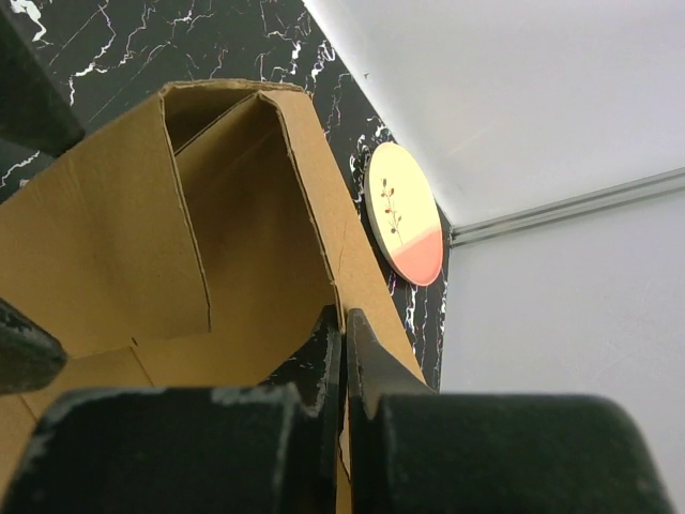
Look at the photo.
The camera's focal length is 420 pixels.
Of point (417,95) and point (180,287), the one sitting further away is point (417,95).
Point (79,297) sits 12 cm from the camera.
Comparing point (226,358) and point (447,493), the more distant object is point (226,358).
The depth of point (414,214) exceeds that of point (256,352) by 45 cm.
